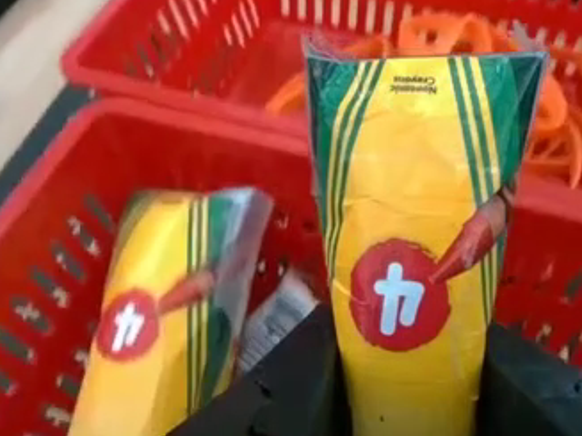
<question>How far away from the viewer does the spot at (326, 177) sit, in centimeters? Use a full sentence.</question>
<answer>Seen from the camera, the spot at (326, 177) lies at a depth of 8.2 centimeters.</answer>
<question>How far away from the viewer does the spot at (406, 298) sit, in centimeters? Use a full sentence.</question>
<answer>Seen from the camera, the spot at (406, 298) lies at a depth of 7.6 centimeters.</answer>
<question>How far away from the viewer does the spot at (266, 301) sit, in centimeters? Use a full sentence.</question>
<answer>Seen from the camera, the spot at (266, 301) lies at a depth of 14.8 centimeters.</answer>
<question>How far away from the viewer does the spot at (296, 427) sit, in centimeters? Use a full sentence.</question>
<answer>Seen from the camera, the spot at (296, 427) lies at a depth of 6.3 centimeters.</answer>
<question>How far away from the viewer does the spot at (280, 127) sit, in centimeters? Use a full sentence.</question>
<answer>Seen from the camera, the spot at (280, 127) lies at a depth of 13.0 centimeters.</answer>
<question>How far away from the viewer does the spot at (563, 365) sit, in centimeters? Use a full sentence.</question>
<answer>Seen from the camera, the spot at (563, 365) lies at a depth of 7.4 centimeters.</answer>
